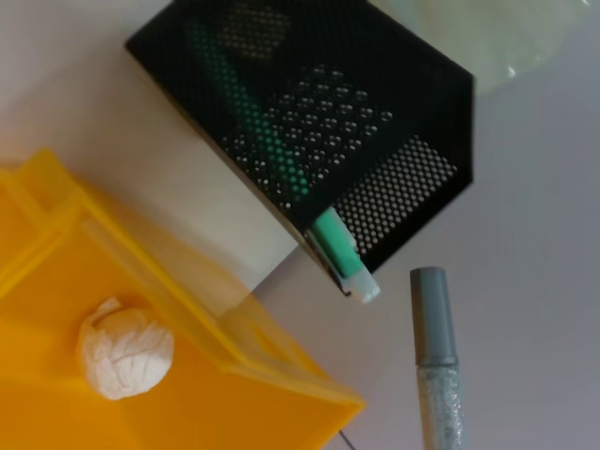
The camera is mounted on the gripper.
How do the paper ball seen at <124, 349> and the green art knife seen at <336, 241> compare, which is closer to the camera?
green art knife
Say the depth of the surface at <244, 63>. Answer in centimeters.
19.8
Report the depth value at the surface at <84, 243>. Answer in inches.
10.8
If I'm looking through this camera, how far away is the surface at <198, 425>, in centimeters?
35.9
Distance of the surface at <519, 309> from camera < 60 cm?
yes
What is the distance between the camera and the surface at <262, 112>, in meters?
0.189
